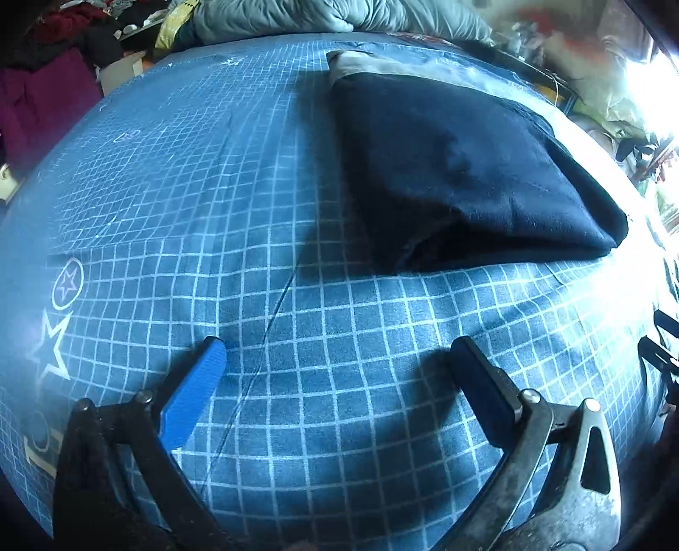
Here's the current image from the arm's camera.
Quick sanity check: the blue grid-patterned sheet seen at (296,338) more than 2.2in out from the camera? Yes
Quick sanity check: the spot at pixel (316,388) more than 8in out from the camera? No
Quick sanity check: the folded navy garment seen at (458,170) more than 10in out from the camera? No
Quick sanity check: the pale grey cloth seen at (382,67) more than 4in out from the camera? Yes
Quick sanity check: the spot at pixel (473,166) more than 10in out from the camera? No
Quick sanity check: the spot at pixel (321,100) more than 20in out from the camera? No
